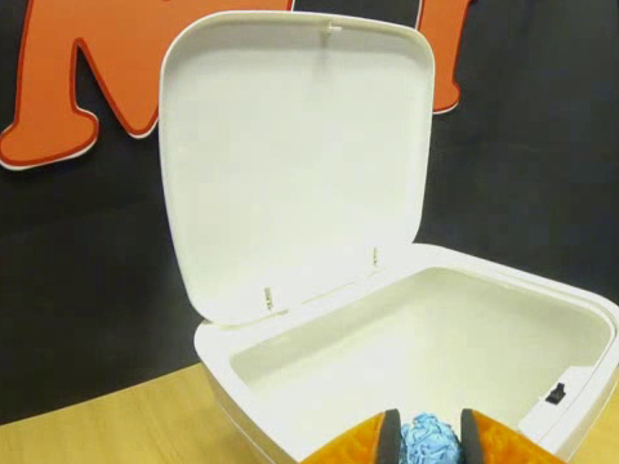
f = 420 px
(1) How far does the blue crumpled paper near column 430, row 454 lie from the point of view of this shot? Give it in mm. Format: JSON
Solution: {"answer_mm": 112}
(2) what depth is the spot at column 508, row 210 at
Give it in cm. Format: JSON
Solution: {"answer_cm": 84.3}
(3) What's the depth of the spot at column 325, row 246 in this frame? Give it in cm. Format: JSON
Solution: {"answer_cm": 28.8}
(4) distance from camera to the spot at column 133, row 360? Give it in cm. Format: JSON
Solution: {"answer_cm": 53.9}
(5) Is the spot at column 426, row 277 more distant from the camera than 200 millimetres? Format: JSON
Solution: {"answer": true}
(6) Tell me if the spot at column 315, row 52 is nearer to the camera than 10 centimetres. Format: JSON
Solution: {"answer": false}
